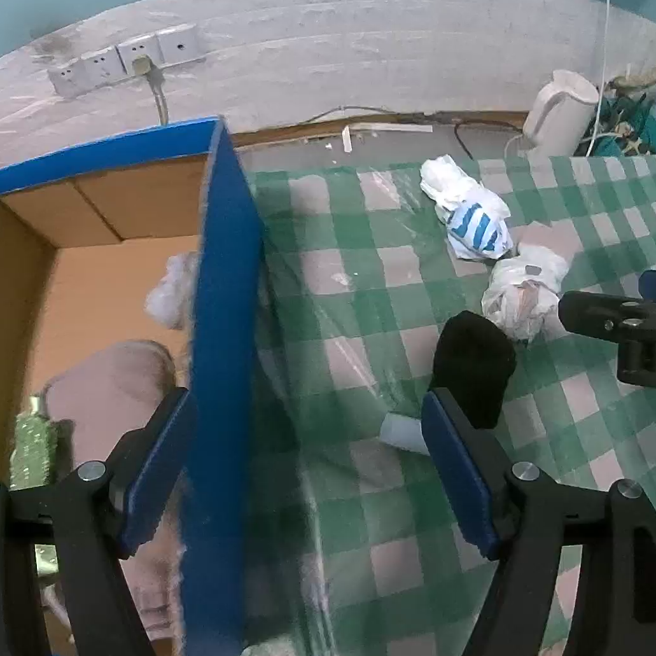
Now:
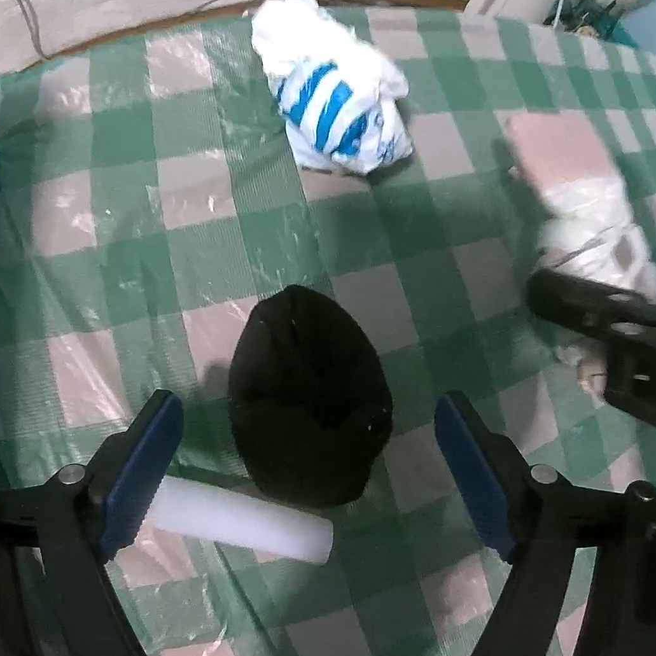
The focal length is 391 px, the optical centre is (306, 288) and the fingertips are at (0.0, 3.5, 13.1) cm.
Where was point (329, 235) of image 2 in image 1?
[471, 295]
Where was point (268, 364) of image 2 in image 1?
[461, 345]
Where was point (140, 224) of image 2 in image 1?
[373, 283]
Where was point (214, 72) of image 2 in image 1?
[400, 199]
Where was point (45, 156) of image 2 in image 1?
[304, 235]
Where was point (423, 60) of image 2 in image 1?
[511, 193]
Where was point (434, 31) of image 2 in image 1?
[515, 172]
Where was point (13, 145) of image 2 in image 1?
[279, 224]
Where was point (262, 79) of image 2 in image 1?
[429, 207]
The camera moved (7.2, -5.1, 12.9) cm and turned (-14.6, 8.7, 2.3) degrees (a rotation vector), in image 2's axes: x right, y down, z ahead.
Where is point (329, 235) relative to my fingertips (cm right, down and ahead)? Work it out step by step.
Same point in image 1: (471, 295)
Lens distortion: too large to triangulate
Depth by eye ≈ 16.2 cm
Right of the camera = (x − centre x) × depth / focal length = (329 − 306) × 16.2 / 391 = 1.0 cm
Down from the camera = (y − centre y) × depth / focal length = (235 − 288) × 16.2 / 391 = -2.2 cm
Offset = (right, down, depth) − fingertips = (1.0, -2.2, 16.2) − (0.0, 3.5, 13.1) = (1.0, -5.7, 3.1) cm
Between the fingers? no
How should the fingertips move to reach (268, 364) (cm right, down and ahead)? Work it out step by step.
Same point in image 1: (461, 345)
Lens distortion: too large to triangulate
Depth by eye ≈ 11.2 cm
Right of the camera = (x − centre x) × depth / focal length = (268 − 306) × 11.2 / 391 = -1.1 cm
Down from the camera = (y − centre y) × depth / focal length = (364 − 288) × 11.2 / 391 = 2.2 cm
Offset = (right, down, depth) − fingertips = (-1.1, 2.2, 11.2) − (0.0, 3.5, 13.1) = (-1.1, -1.3, -1.9) cm
Between the fingers? maybe
